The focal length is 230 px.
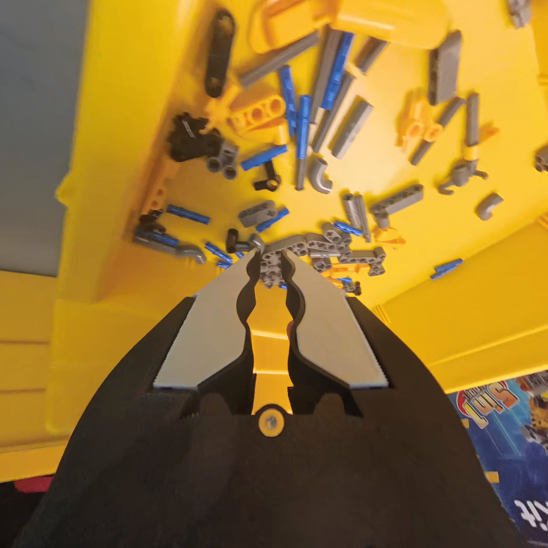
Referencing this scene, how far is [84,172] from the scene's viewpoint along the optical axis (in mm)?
65

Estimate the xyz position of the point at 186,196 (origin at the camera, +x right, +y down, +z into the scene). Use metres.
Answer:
(-0.048, -0.043, 0.127)

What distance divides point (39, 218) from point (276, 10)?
150 mm

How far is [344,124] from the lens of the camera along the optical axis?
0.108 m

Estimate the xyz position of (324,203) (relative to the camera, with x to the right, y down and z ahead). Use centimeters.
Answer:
(3.1, -4.4, 14.2)

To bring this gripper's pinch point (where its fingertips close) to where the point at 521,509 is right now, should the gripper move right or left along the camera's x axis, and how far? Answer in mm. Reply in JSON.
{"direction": "right", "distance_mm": 234}

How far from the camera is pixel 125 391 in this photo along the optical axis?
61 millimetres

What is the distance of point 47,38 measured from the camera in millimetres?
77

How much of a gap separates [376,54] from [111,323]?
6.43 inches

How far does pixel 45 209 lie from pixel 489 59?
0.222 meters

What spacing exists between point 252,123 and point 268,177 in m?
0.027

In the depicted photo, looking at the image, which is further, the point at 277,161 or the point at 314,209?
the point at 314,209

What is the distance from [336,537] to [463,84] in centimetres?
16.0

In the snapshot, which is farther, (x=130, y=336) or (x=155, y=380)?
(x=130, y=336)

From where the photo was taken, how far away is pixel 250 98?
3.71 inches

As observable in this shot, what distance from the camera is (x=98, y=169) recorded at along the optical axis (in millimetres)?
65

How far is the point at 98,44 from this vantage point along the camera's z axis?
0.151ft

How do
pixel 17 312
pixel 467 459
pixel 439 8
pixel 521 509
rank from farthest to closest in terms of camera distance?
pixel 521 509 > pixel 17 312 > pixel 439 8 > pixel 467 459

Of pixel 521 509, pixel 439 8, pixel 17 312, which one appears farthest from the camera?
pixel 521 509

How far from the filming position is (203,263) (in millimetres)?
163

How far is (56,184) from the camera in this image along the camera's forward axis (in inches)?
4.49

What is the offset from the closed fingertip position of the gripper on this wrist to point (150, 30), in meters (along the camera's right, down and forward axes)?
(-0.025, -0.035, -0.106)

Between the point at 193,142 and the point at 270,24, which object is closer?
the point at 270,24

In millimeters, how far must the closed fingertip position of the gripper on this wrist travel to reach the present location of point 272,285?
52

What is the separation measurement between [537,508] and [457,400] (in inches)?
3.63

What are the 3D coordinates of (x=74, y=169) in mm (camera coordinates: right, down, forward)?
(-55, -29, 64)

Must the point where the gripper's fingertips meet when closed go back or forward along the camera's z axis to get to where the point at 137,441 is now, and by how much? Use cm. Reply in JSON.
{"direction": "back", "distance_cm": 10.1}
